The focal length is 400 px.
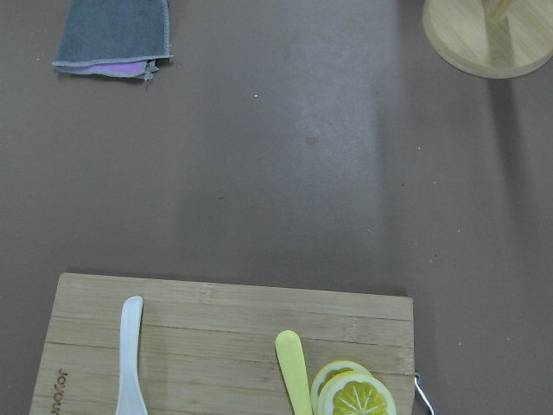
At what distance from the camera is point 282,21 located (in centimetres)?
46.6

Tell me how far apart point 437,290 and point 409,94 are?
0.207 meters

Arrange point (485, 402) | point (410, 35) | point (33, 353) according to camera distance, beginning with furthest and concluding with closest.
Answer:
point (410, 35), point (33, 353), point (485, 402)

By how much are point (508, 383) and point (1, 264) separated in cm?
49.1

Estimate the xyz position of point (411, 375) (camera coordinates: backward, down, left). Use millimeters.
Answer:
(-336, 143, -113)

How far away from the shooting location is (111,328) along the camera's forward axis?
0.362 metres

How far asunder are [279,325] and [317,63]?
284 mm

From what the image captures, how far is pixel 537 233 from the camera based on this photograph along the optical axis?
379mm

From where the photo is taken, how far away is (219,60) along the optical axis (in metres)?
0.456

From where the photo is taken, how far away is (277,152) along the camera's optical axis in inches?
16.52

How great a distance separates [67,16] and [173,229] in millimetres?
297

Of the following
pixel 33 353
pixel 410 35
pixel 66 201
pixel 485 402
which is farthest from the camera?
pixel 410 35

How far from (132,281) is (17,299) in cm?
12.3

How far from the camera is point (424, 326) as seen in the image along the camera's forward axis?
1.187 feet

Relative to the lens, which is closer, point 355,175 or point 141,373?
point 141,373

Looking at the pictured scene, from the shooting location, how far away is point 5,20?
0.491m

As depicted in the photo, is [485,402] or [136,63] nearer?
[485,402]

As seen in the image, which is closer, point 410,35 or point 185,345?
point 185,345

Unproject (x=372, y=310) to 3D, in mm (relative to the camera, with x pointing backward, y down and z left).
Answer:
(-352, 92, -84)

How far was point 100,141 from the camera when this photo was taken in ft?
1.430

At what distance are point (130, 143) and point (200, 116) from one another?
82 mm

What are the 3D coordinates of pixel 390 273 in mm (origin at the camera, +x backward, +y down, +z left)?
(-377, 64, -106)

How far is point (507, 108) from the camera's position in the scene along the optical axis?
1.371 feet
